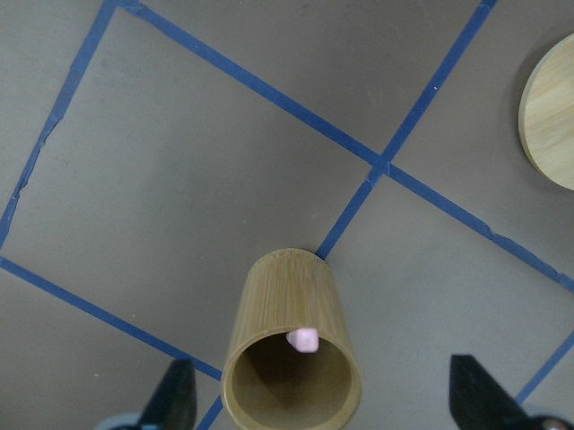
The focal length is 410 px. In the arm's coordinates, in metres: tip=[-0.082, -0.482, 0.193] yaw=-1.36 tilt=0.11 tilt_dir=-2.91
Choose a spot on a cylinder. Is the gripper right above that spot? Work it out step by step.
Cylinder: pixel (278, 387)
Spot straight below the gripper: (303, 237)
Error right in the image ≈ -0.022 m
Error up in the image ≈ -0.092 m
Image right, in the arm's axes = (cos(yaw), sin(yaw)) = (cos(-1.36), sin(-1.36)) = (0.209, -0.978)
Image up, in the arm's axes = (-sin(yaw), cos(yaw)) = (0.978, 0.209)
Move = error right · image right + error up · image up = -0.022 · (0.209, -0.978) + (-0.092) · (0.978, 0.209) = (-0.095, 0.002) m
Target = tip + move = (-0.082, -0.482) + (-0.095, 0.002) = (-0.177, -0.480) m
Length of the move = √((-0.095)² + 0.002²) = 0.095 m
Lined up (within 0.02 m)? 0.095 ≥ 0.02, so no
